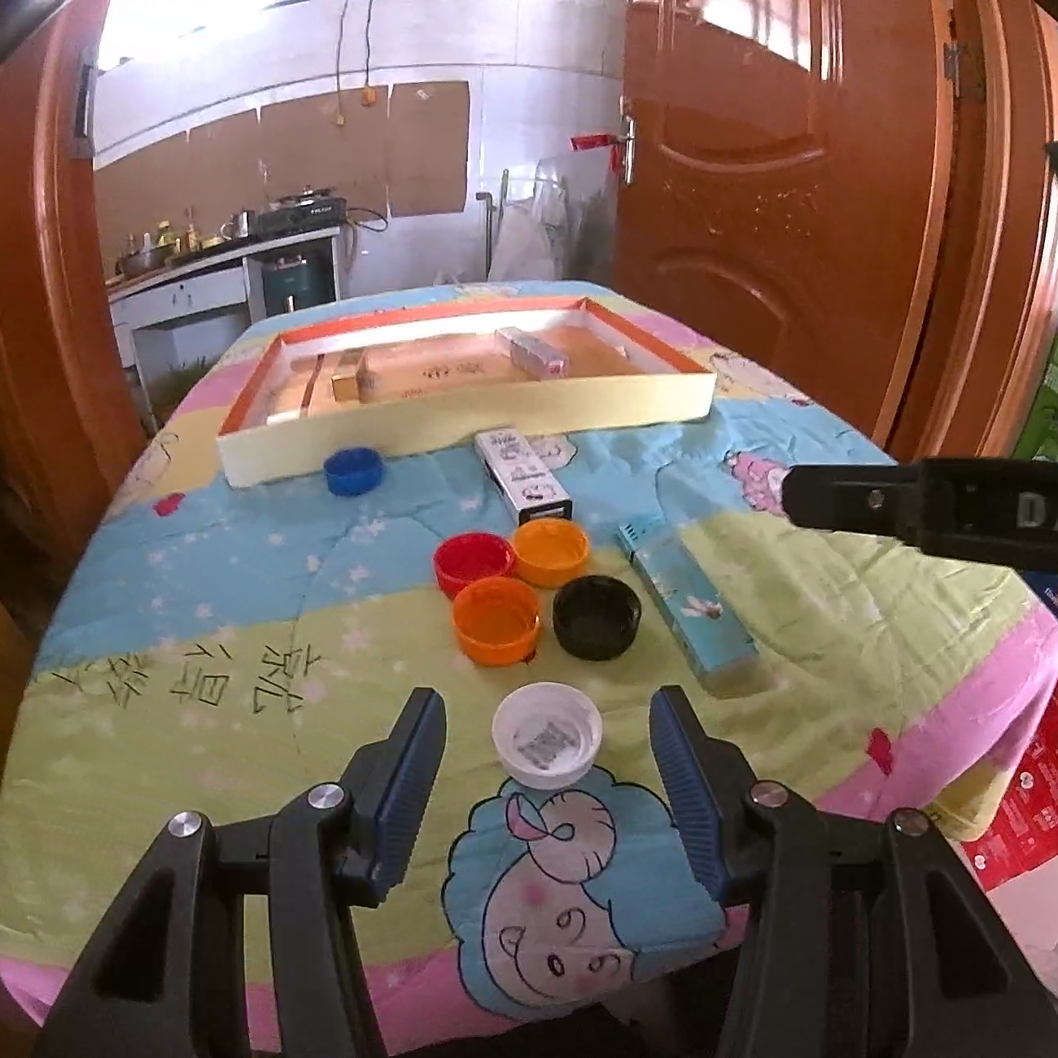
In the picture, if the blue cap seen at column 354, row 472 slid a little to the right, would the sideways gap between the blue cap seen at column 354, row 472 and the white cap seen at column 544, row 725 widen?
no
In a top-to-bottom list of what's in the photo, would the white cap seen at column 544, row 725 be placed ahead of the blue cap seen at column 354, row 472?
no
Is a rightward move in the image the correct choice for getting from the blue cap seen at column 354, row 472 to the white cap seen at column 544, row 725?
yes
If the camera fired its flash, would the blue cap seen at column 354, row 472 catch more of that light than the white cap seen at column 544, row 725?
no
